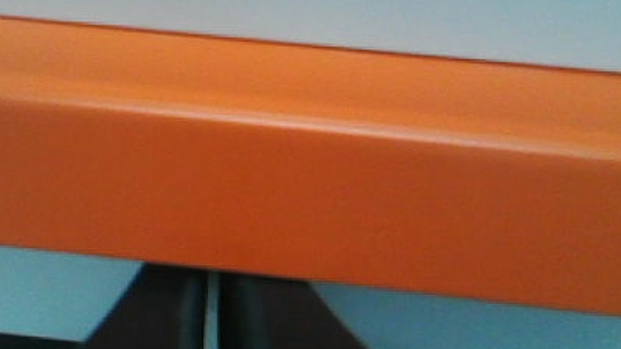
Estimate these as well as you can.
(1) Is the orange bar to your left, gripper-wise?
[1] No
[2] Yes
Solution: 1
